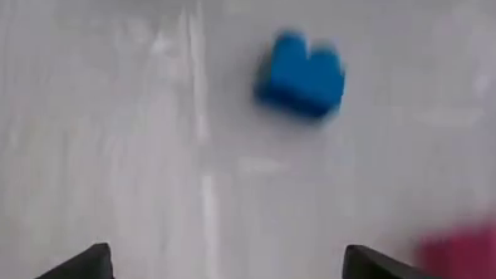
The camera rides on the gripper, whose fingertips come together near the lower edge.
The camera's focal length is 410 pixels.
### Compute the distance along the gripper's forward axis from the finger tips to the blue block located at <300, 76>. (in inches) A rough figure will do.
9 inches

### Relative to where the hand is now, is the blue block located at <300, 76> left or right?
right

